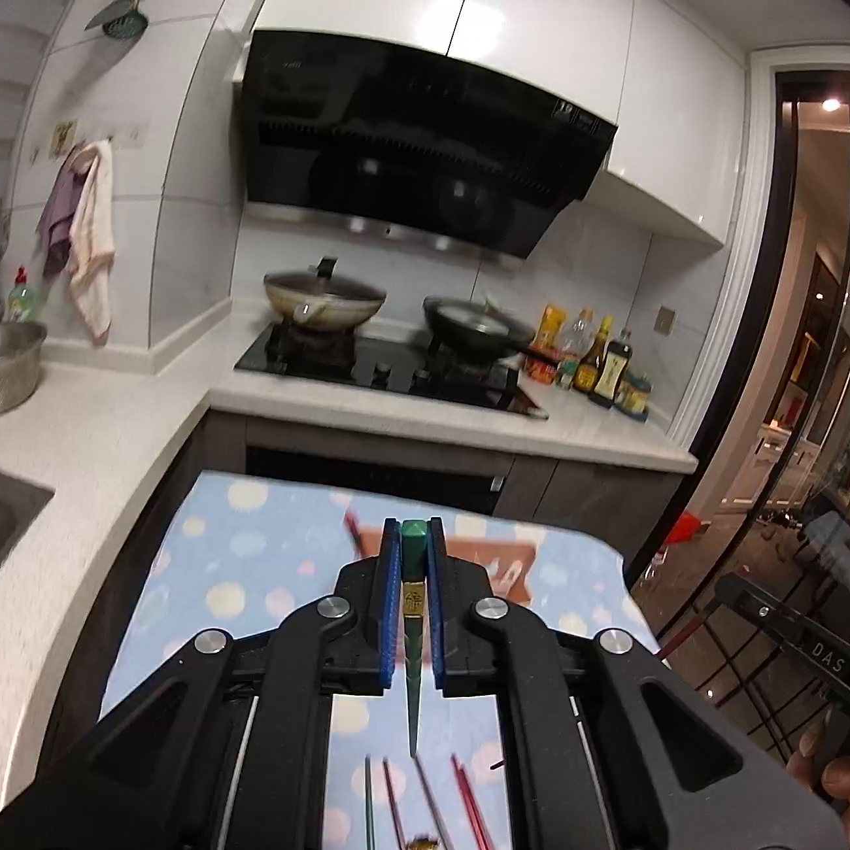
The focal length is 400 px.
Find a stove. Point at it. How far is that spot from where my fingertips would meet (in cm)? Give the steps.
Where the fingertips would meet: pixel (412, 529), depth ≈ 13.1 cm
Stove: pixel (453, 376), depth ≈ 105.6 cm
Forward = object depth - fingertip depth = 105.6 - 13.1 = 92.5 cm
Right of the fingertips ≈ 10.7 cm
Down from the fingertips ≈ -16.1 cm
Total distance = √(forward² + right² + down²) = √(92.5² + 10.7² + (-16.1)²) = 94.5 cm
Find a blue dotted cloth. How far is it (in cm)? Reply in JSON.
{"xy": [250, 550], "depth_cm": 46.2}
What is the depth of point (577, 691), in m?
0.061
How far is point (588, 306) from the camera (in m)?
1.357
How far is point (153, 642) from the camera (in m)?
0.302
